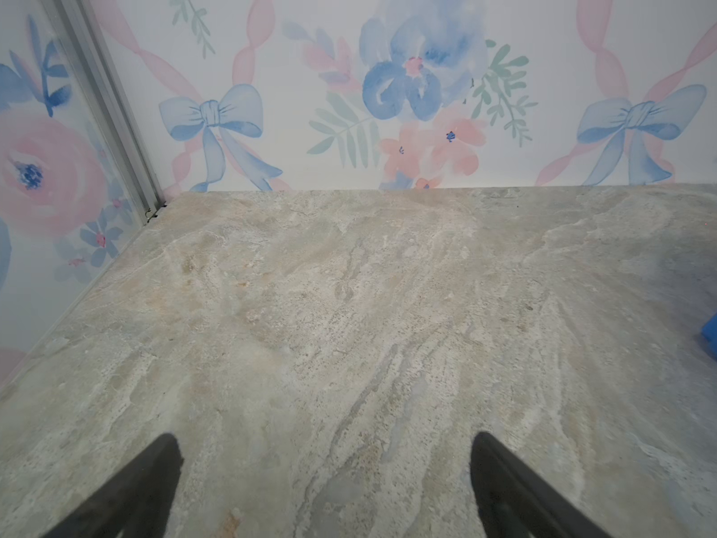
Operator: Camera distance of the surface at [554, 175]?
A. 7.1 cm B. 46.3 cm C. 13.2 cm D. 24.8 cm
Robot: B.
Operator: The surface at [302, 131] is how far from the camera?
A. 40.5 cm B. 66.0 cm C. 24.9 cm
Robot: A.
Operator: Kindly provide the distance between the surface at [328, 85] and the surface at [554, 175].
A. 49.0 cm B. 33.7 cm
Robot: B.
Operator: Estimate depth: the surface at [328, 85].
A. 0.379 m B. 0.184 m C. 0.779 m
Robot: A.
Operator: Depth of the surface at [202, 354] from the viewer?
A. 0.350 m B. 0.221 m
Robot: B.
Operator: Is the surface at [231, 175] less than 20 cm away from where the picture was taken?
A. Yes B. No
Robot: B.
